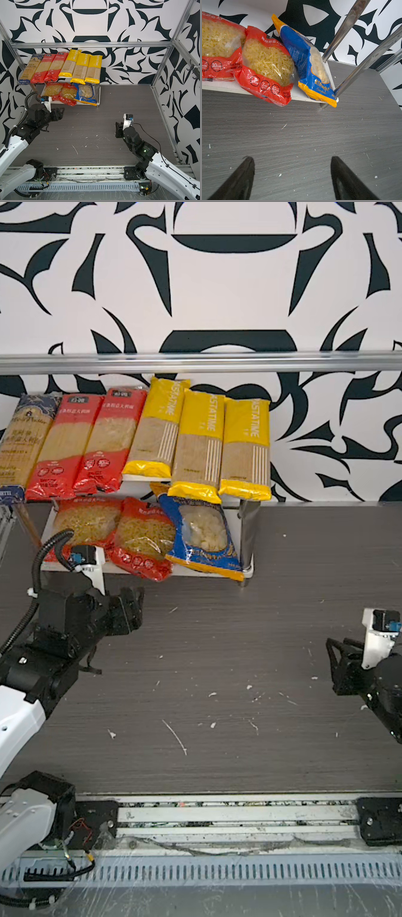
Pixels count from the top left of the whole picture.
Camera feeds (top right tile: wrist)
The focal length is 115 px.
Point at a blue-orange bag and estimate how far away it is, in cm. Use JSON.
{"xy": [308, 60], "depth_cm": 27.3}
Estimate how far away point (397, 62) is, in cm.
70.8
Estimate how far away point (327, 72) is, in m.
0.44
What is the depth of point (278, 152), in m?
0.31
